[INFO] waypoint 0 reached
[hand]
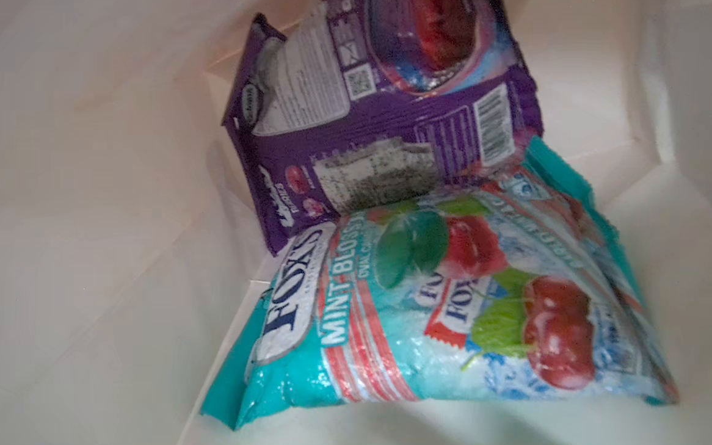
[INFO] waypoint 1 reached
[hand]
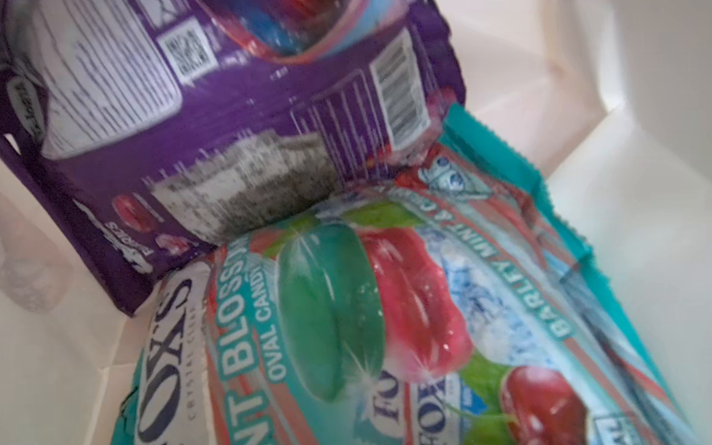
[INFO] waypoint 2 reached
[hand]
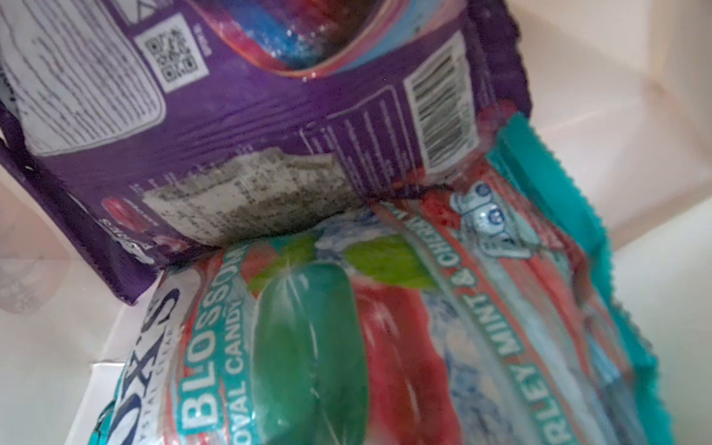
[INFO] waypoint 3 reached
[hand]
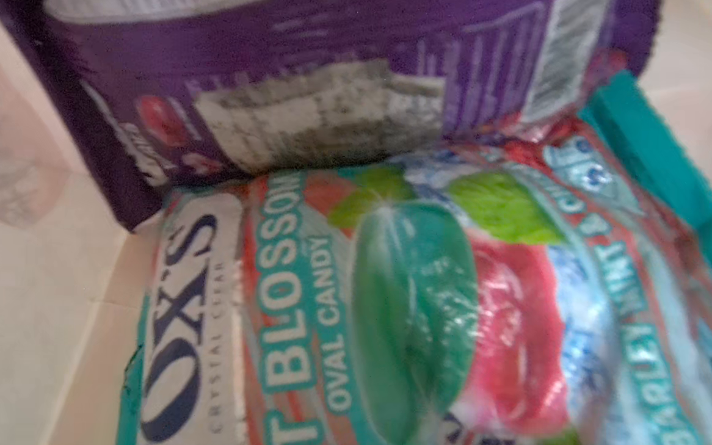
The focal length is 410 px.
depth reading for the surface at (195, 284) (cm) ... 8.7
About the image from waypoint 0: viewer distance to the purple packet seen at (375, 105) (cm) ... 20.6
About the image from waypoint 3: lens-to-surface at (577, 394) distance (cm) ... 8.9
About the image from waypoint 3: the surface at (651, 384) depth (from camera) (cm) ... 8.8
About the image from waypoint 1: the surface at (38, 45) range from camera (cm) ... 10.1
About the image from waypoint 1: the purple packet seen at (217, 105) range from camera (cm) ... 11.4
